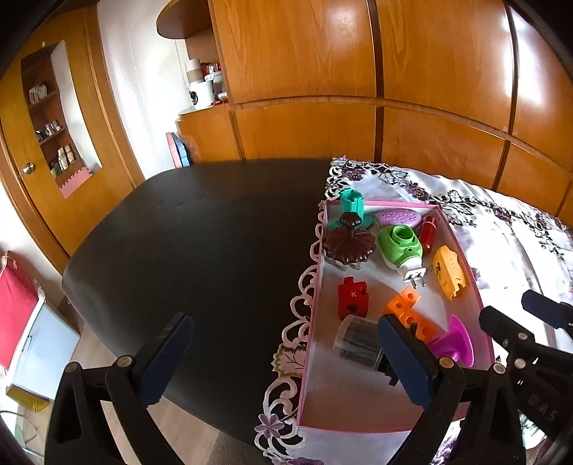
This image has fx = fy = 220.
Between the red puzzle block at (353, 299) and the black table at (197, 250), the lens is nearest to the red puzzle block.
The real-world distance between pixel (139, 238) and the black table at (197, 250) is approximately 188 millimetres.
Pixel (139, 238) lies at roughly 400 millimetres from the camera.
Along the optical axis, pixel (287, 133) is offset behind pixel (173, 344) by 444 millimetres.
